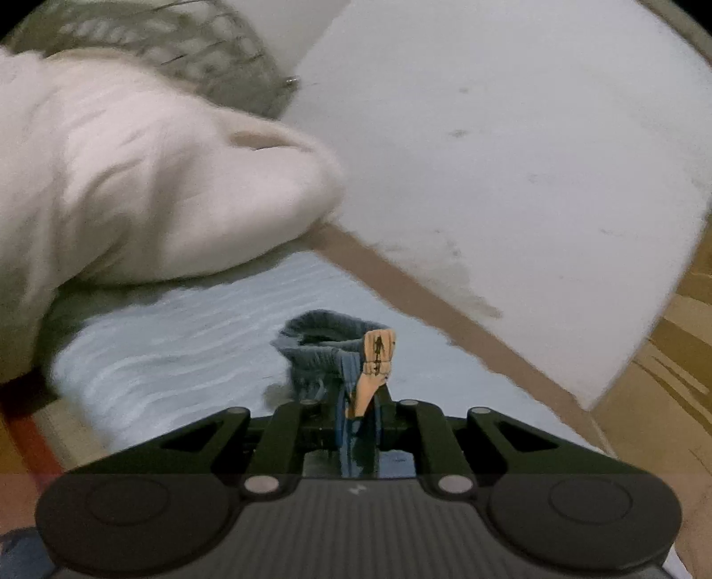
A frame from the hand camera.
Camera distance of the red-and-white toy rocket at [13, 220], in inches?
I'd need a view that shows the red-and-white toy rocket, and this one doesn't.
How far do you reckon the spot at pixel [429, 297] is from the spot at pixel [90, 413], in inches?
approximately 49.8 inches
Can the camera see the cream duvet right now? (Y/N)
Y
I'd like the distance from the camera to the spot at pixel [140, 150]. In inches, please.
approximately 7.4 inches
